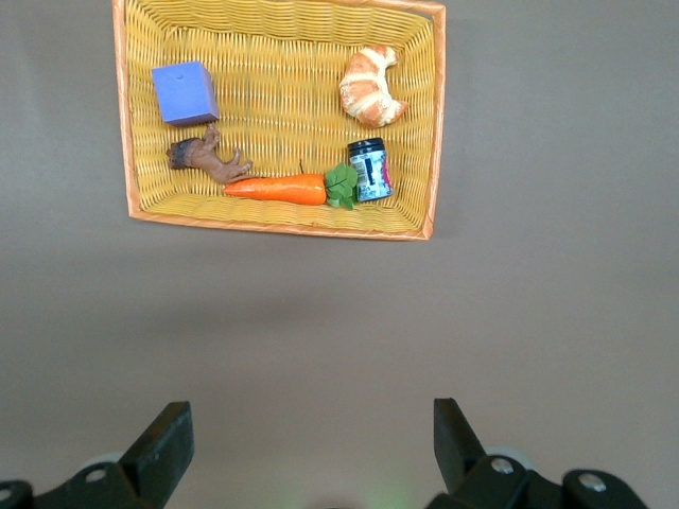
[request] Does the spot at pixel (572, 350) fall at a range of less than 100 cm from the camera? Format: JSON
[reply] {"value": true}
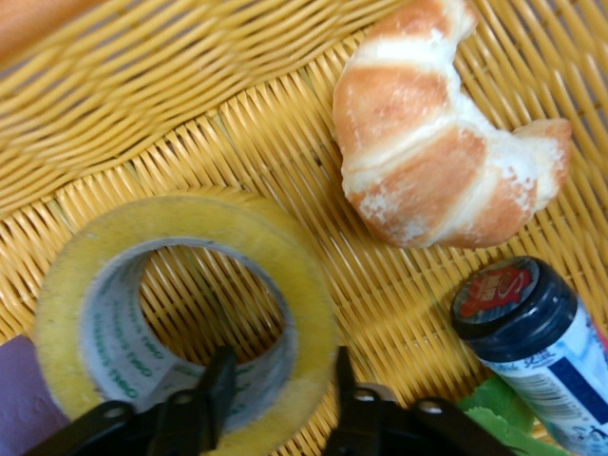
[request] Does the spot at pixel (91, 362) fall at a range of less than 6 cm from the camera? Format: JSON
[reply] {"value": false}
